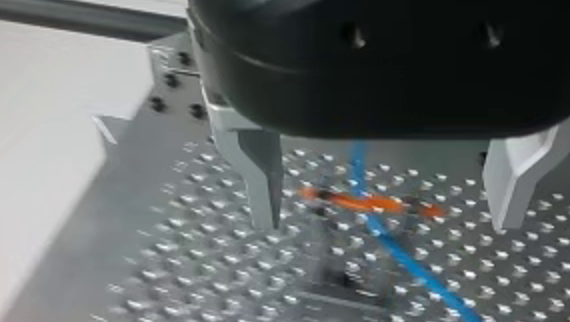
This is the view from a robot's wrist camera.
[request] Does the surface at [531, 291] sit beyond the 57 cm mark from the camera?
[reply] no
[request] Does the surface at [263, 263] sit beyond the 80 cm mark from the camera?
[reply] no
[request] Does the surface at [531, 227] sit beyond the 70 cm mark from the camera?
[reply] no
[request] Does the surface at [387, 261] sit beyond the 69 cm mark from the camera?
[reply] no
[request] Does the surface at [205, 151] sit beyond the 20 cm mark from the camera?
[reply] yes
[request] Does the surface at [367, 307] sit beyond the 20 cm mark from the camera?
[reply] yes
